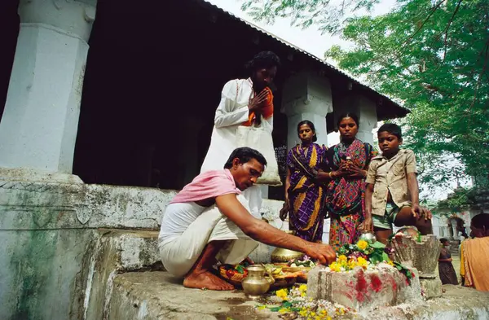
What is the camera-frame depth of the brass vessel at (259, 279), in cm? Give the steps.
Edge pixels: (257, 263), (257, 298)
Physical size parallel to the image plane ~ 21.8 cm
Size in pixels = 298 - 263 = 35 px
Focal length ~ 310 px
Depth = focal length * physical size / size in pixels = 310 * 21.8 / 35 = 193.1 cm
